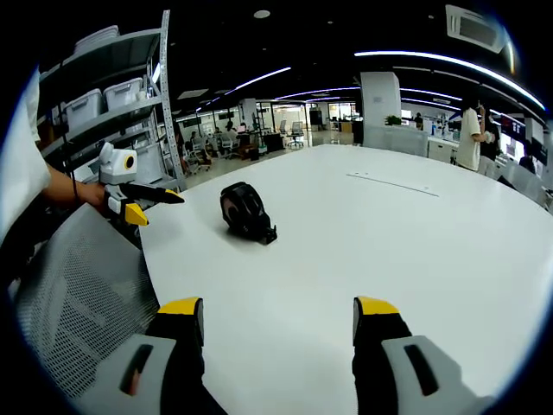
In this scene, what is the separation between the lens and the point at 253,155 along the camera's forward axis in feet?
14.70

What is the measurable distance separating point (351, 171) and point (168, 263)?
568 millimetres

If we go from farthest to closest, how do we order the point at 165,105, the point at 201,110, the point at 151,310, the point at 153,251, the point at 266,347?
the point at 201,110, the point at 165,105, the point at 153,251, the point at 151,310, the point at 266,347

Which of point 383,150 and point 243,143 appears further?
point 243,143

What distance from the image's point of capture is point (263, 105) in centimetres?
507.7

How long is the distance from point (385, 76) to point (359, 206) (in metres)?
5.37

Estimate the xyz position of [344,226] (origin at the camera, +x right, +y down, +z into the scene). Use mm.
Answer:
(111, 20, 301)

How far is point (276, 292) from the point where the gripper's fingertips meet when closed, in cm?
8.0

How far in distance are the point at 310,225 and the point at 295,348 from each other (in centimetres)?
21.3

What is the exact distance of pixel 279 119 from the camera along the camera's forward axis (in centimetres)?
523.7

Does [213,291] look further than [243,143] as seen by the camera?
No

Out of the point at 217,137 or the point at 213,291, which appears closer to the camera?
the point at 213,291

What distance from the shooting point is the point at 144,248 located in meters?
0.31

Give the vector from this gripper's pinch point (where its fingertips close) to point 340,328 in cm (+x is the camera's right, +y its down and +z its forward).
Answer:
(5.5, 4.9, 2.2)

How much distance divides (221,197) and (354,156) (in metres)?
0.70

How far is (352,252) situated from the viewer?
0.24 meters

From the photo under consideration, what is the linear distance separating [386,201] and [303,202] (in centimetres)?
19.1

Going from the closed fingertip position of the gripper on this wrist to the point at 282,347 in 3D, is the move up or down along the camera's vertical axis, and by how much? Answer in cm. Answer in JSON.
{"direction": "down", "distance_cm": 6.2}

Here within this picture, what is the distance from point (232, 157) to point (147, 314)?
5290 millimetres

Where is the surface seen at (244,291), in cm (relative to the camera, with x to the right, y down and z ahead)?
(-4.2, 9.3, 20.5)

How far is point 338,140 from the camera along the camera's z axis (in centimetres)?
475.8

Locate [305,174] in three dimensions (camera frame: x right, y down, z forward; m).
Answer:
(0.084, -0.130, 0.583)

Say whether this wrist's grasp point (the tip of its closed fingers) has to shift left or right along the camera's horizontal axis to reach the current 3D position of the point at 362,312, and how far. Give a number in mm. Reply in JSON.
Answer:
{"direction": "right", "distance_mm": 37}

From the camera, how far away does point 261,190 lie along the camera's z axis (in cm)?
49.5

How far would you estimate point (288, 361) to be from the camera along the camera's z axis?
0.12 meters

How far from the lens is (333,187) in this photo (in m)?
0.46

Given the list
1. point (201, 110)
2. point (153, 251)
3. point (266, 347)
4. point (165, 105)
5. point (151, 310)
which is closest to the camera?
point (266, 347)
